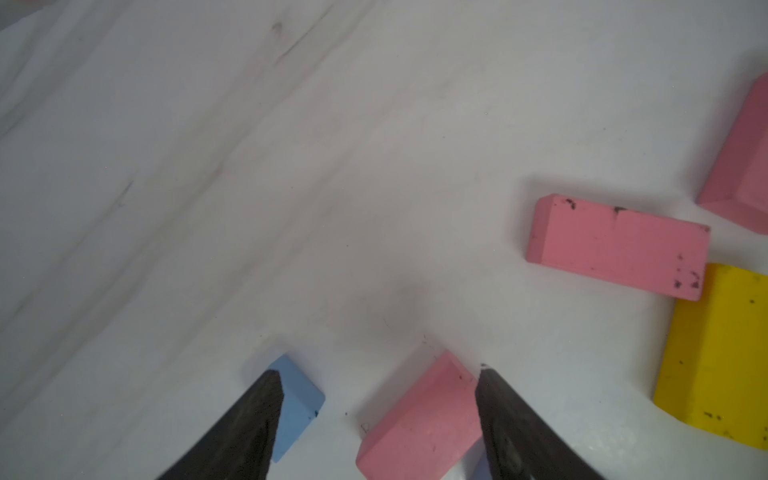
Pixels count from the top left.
To grasp the pink block located at 419,420, the jaws have to slide right.
In the end effector frame, the vertical misalignment between the approach axis and the pink block located at 419,420 is 31mm down.
The approach depth from the fingertips to the pink block located at 419,420 is about 7mm.
